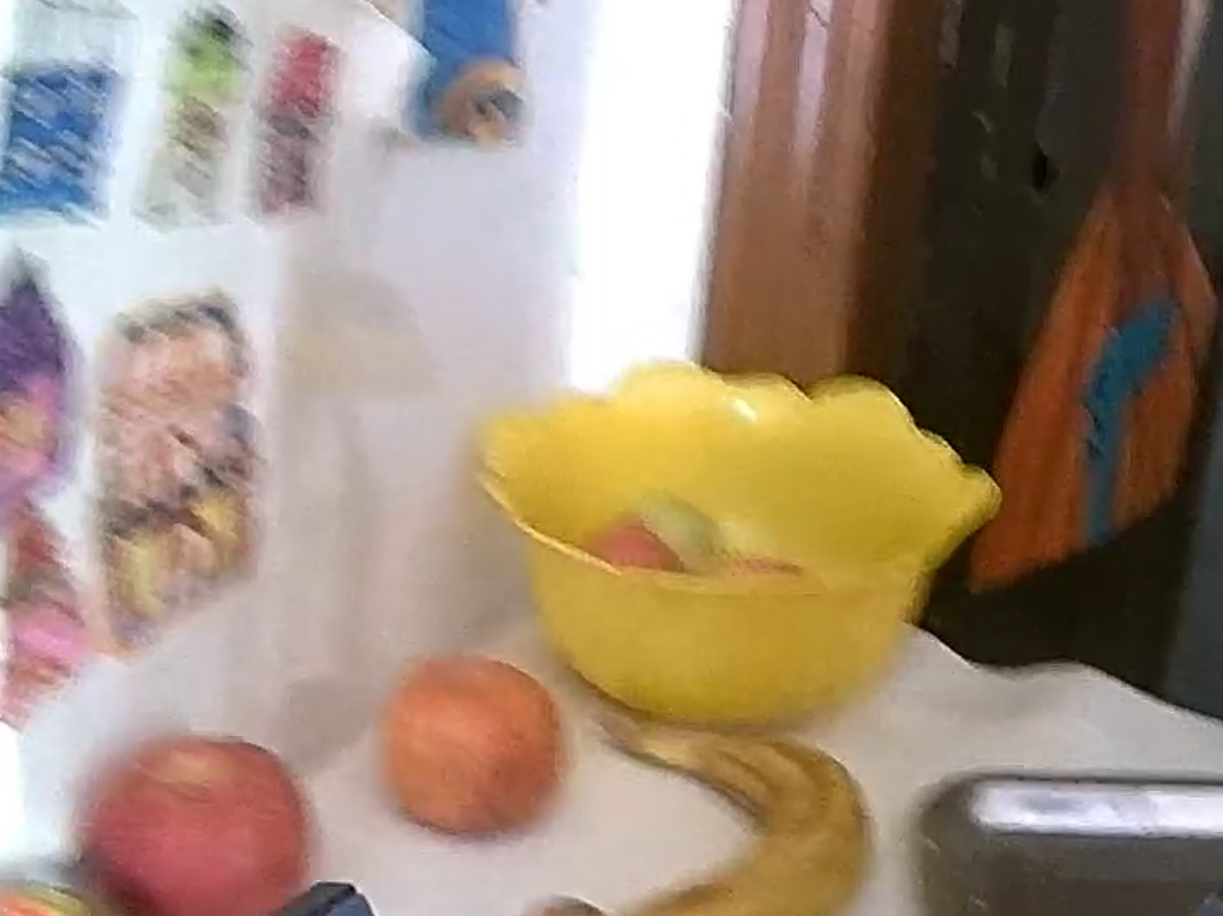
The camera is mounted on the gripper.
Which side border of the image, left or right, has more space between it and the dark metal tray near (1038,872)? -> left
To reach the yellow bowl near (829,477) from the image centre, should the gripper move towards or away from the image's left edge? -> away from
Sorting the image centre and the red apple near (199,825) by x ascending, which comes first, the centre or the object? -> the object
